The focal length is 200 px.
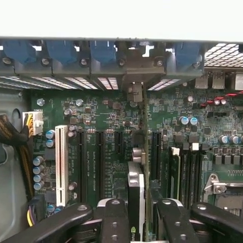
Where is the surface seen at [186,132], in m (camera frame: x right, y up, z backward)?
(0.072, -0.013, -0.219)

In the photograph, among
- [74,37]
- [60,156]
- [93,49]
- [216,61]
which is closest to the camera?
[74,37]

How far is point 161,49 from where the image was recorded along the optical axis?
105 millimetres

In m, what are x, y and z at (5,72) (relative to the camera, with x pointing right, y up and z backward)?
(-0.062, 0.027, -0.109)

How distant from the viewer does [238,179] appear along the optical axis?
22.2 cm

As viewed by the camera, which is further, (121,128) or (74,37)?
(121,128)

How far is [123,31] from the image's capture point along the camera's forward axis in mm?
66

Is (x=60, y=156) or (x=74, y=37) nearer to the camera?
(x=74, y=37)

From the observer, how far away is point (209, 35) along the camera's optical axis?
66mm

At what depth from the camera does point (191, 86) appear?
0.690 feet

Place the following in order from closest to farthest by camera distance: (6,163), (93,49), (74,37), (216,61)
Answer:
(74,37), (93,49), (216,61), (6,163)

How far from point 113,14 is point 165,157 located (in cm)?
18.0

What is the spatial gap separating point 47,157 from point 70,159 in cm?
2.5

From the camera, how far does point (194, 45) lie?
0.090 metres

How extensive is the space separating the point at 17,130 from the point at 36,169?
0.047 meters

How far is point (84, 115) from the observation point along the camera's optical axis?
219 mm

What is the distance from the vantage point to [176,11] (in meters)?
0.066

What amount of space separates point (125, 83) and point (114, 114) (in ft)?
0.242

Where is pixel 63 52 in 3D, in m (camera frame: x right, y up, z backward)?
(-0.027, 0.033, -0.096)

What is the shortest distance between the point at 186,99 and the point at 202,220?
0.145 metres

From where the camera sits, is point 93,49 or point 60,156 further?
point 60,156

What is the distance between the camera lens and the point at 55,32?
2.62 inches

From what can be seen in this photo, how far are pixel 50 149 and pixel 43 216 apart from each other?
0.073 m
